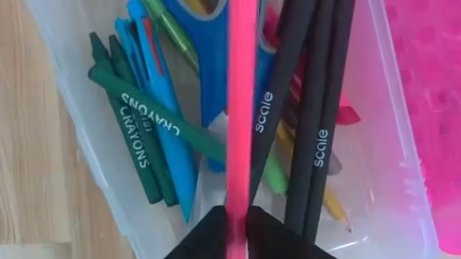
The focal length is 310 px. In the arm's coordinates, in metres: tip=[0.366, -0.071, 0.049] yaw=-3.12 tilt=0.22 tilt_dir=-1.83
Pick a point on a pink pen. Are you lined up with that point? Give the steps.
Pink pen: pixel (236, 195)
Going straight down, the gripper lands at: (223, 191)
Offset right in the picture ≈ -0.002 m
Offset up in the picture ≈ 0.011 m
Picture right, in the arm's axes = (cos(yaw), sin(yaw)) = (cos(-3.12), sin(-3.12)) = (-1.000, -0.022)
Picture up, in the arm's axes = (-sin(yaw), cos(yaw)) = (0.022, -1.000)
Move = offset right × picture right + offset up × picture up = -0.002 × (-1.000, -0.022) + 0.011 × (0.022, -1.000) = (0.002, -0.011) m
New position = tip + move = (0.366, -0.071) + (0.002, -0.011) = (0.368, -0.082) m
Distance to move = √(0.002² + (-0.011)²) = 0.011 m
Lined up (within 0.02 m)? 0.011 < 0.02, so yes
